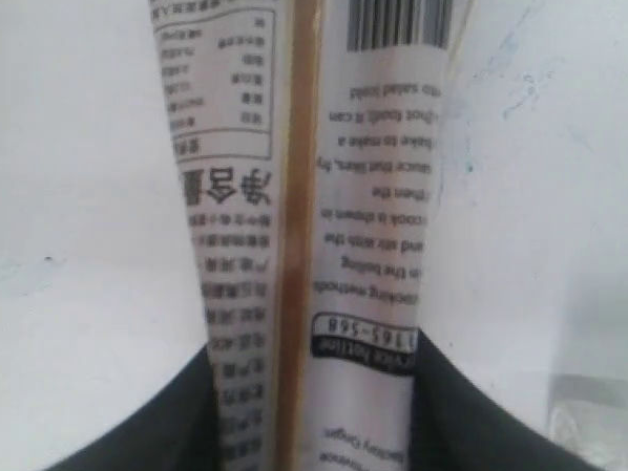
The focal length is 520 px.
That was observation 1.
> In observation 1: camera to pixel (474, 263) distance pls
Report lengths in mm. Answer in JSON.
{"estimate_mm": 154}
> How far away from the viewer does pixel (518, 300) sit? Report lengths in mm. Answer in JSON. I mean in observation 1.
{"estimate_mm": 153}
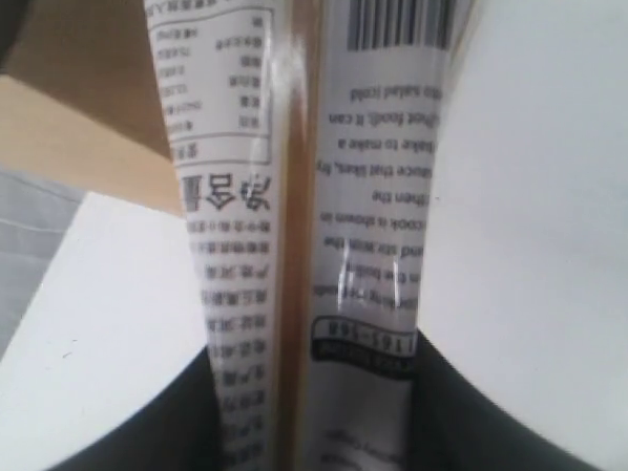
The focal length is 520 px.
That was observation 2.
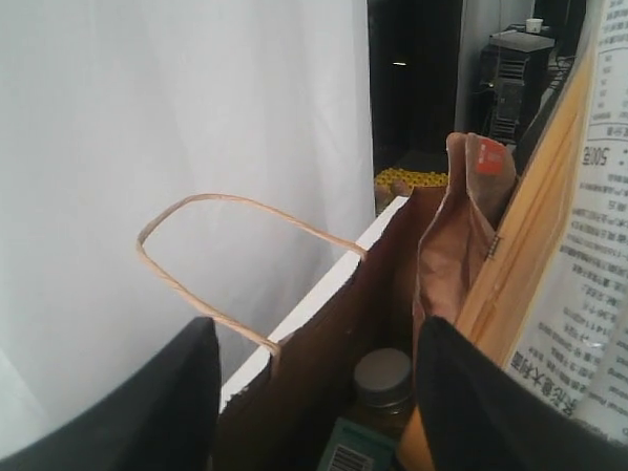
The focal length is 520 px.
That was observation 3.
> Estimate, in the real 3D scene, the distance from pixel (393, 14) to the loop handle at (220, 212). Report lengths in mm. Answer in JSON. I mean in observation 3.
{"estimate_mm": 1695}
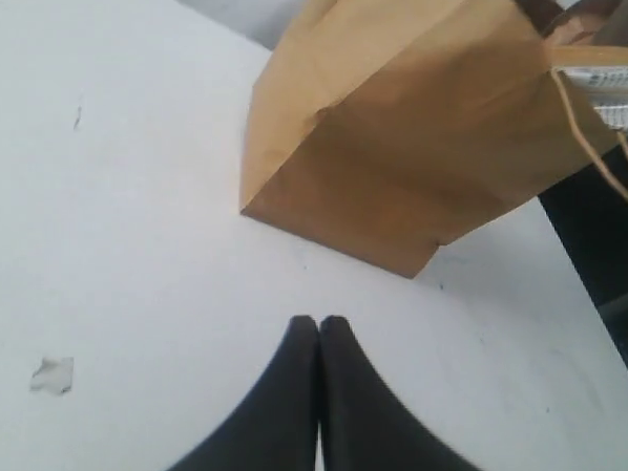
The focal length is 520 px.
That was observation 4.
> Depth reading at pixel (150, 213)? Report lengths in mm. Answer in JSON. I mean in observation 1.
{"estimate_mm": 164}
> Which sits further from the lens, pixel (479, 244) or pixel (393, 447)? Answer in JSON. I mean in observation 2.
{"estimate": "pixel (479, 244)"}
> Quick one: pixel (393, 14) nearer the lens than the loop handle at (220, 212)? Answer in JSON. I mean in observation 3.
{"estimate": false}
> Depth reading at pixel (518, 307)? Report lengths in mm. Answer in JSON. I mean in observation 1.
{"estimate_mm": 153}
